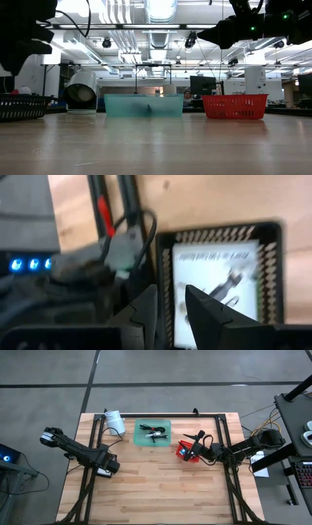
Question: Would the hand remain short of the black basket at (266,272) following a 4 cm forward move along its axis?
Answer: yes

Question: How far is the white printed card at (209,272) from the end of the gripper fingers, in cm?
Answer: 11.2 cm

Question: Does the black basket at (266,272) lie left or right of the jaws?
Answer: right

